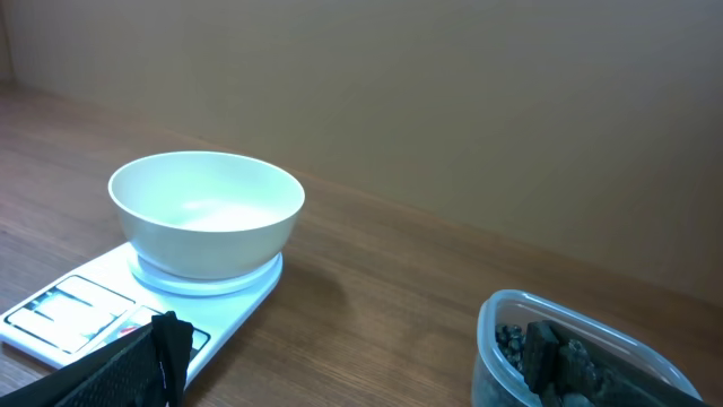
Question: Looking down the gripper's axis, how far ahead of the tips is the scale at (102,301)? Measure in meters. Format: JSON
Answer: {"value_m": 0.161}

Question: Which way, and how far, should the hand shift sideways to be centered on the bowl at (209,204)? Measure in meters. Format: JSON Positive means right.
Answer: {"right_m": -0.166}

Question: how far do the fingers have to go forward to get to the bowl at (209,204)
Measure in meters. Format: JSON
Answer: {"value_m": 0.293}

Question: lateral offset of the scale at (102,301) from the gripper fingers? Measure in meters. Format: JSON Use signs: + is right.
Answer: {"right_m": -0.208}

